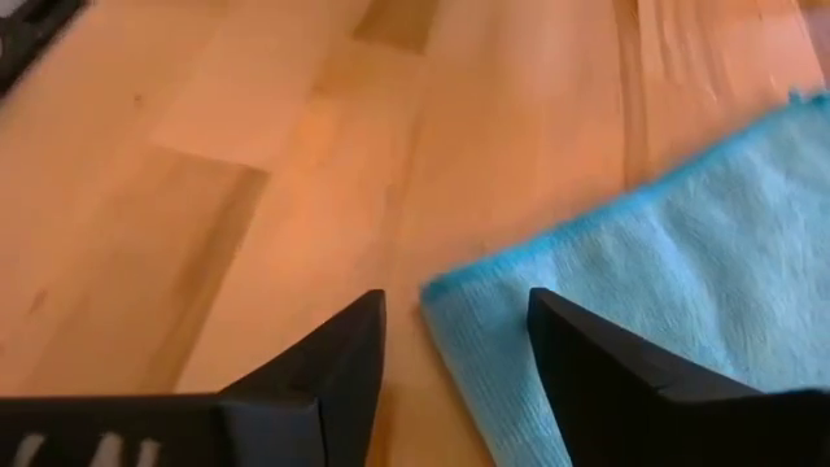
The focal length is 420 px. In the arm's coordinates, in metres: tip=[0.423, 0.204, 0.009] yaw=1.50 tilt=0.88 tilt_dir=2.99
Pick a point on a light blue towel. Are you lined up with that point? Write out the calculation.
Light blue towel: at (695, 261)
Going straight down, the gripper lands at: (452, 321)
Gap right in the image ≈ 0.085 m
Gap up in the image ≈ 0.024 m
Image right, in the arm's axes = (cos(yaw), sin(yaw)) = (cos(1.50), sin(1.50)) = (0.071, 0.997)
Image up, in the arm's axes = (-sin(yaw), cos(yaw)) = (-0.997, 0.071)
Move = gap right × image right + gap up × image up = 0.085 × (0.071, 0.997) + 0.024 × (-0.997, 0.071) = (-0.018, 0.086) m
New position = tip + move = (0.423, 0.204) + (-0.018, 0.086) = (0.405, 0.290) m
Length of the move = √((-0.018)² + 0.086²) = 0.088 m
Lined up (within 0.02 m)? 0.088 ≥ 0.02, so no
